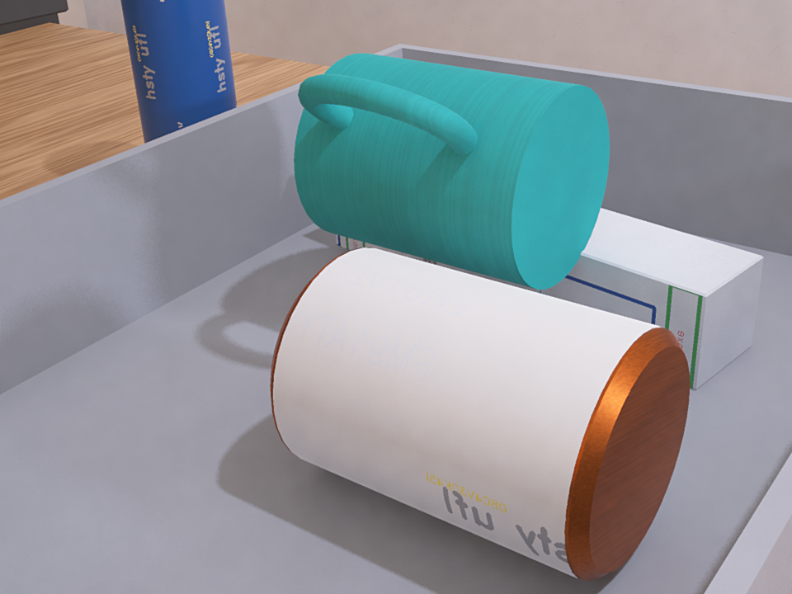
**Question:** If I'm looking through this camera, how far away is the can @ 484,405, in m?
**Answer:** 0.273 m from the camera.

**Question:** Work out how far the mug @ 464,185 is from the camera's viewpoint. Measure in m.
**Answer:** The camera is 0.351 m from the mug @ 464,185.

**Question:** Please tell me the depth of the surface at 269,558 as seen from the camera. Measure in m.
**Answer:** Somewhere near 0.312 m.

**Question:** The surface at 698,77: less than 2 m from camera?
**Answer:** Yes.

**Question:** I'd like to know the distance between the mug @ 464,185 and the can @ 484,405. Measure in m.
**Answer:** 0.103 m or so.

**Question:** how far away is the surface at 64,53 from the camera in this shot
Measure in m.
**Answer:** I'd estimate 0.889 m.

